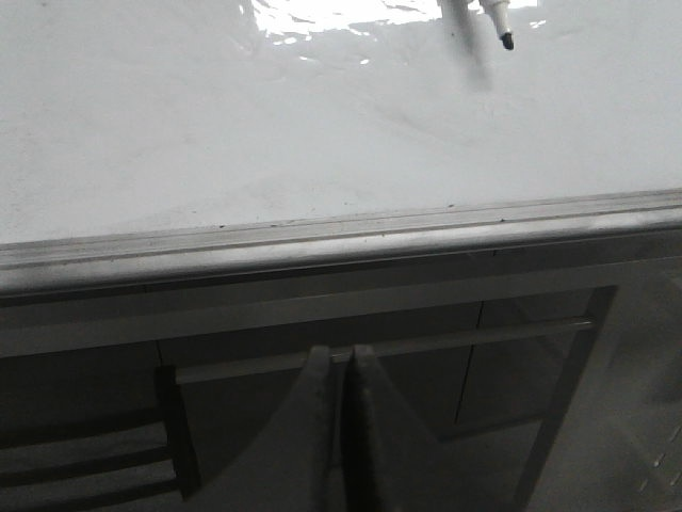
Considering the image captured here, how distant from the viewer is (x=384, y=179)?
0.243 metres

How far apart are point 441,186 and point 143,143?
0.440 feet

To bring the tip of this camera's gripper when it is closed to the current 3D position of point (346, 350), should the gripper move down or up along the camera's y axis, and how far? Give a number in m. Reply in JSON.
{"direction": "down", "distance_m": 0.032}

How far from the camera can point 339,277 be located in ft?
0.792

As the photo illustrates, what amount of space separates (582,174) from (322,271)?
0.454 feet

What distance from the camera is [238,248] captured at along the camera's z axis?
0.224m

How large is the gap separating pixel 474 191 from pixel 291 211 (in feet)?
0.289

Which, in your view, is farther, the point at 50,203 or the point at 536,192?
the point at 536,192

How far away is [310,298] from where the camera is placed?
0.248m

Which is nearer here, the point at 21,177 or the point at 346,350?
the point at 21,177

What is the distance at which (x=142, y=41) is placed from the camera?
0.229m

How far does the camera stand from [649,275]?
306 millimetres

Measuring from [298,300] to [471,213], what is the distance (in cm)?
9.1

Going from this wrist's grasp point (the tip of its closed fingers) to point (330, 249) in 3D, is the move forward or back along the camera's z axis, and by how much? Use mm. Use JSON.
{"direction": "forward", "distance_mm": 115}

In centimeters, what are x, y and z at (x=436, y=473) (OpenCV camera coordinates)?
(1.2, 3.1, 7.0)

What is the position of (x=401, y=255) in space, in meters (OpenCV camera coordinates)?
(0.027, 0.009, 0.240)

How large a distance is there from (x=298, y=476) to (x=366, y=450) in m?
0.012

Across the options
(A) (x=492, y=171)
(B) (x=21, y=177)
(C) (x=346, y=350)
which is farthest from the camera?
(C) (x=346, y=350)

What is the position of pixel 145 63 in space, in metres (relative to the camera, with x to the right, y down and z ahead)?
(-0.084, -0.074, 0.228)

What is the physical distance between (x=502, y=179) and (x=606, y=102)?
7.1cm

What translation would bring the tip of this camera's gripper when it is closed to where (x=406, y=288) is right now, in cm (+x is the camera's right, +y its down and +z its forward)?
(3.2, -0.7, 14.1)

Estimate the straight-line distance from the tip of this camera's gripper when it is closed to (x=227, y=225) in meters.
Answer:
0.126

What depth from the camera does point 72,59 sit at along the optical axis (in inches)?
8.75

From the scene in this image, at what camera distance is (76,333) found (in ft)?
0.746

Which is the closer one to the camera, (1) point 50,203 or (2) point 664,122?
(1) point 50,203

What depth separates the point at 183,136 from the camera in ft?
0.745

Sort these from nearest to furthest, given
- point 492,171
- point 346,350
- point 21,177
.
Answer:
point 21,177
point 492,171
point 346,350
